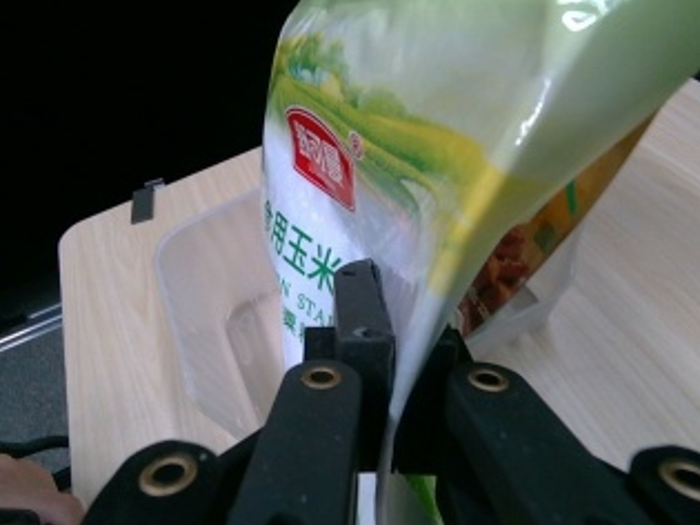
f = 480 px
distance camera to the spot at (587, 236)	37.2 cm
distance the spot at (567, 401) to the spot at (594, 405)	1.5 cm
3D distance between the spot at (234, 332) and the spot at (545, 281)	22.3 cm
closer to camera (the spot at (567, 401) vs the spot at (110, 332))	the spot at (567, 401)
